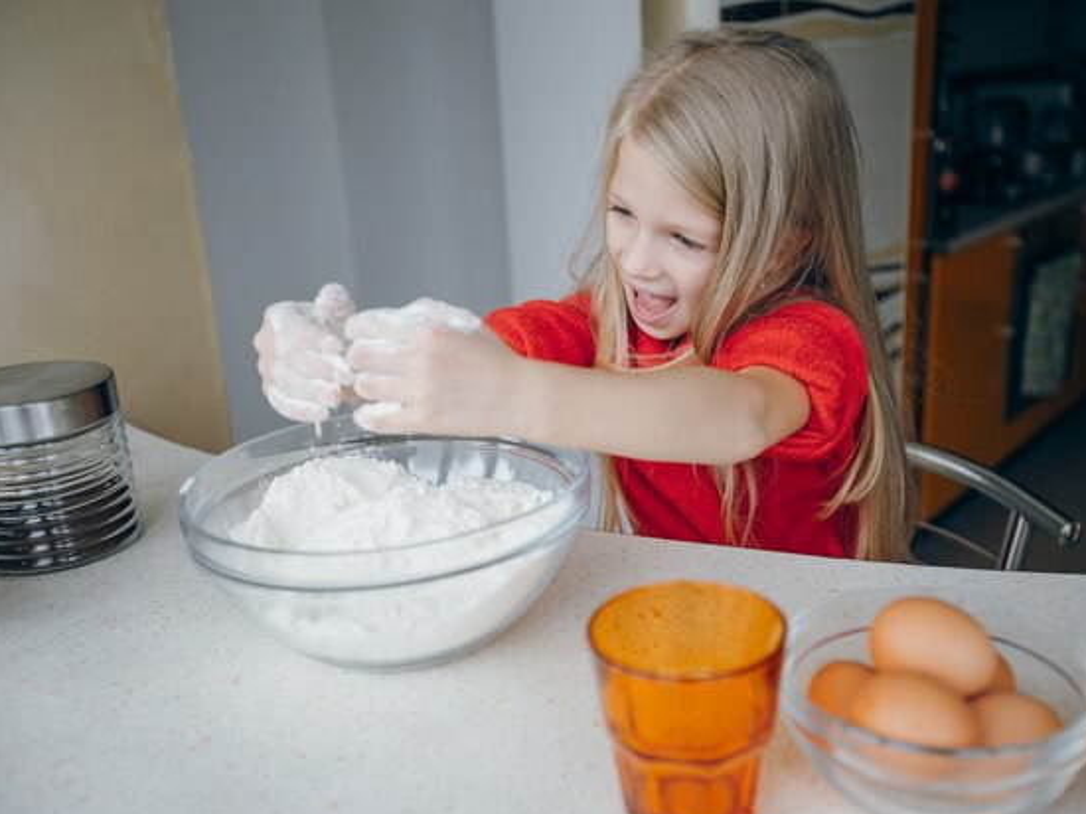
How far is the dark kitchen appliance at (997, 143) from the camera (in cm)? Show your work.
Edges: (999, 95), (994, 203)
Actual span ≈ 34.6 cm
Apparent span = √((999 − 994)² + (203 − 95)²) = 108 px
Focal length ≈ 1040 px
Distance from the camera = focal length × actual span ÷ apparent span = 1040 × 34.6 ÷ 108 = 333.2 cm
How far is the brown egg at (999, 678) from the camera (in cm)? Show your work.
Edges: (999, 655), (999, 693)
Actual span ≈ 2.3 cm
Apparent span = 693 − 655 = 38 px
Distance from the camera = focal length × actual span ÷ apparent span = 1040 × 2.3 ÷ 38 = 62.9 cm
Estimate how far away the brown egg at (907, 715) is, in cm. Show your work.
Edges: (851, 706), (980, 733)
Actual span ≈ 7.4 cm
Apparent span = √((980 − 851)² + (733 − 706)²) = 132 px
Distance from the camera = focal length × actual span ÷ apparent span = 1040 × 7.4 ÷ 132 = 58.3 cm
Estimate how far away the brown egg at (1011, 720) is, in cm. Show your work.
Edges: (979, 726), (1058, 716)
Actual span ≈ 4.6 cm
Apparent span = √((1058 − 979)² + (726 − 716)²) = 80 px
Distance from the camera = focal length × actual span ÷ apparent span = 1040 × 4.6 ÷ 80 = 59.8 cm
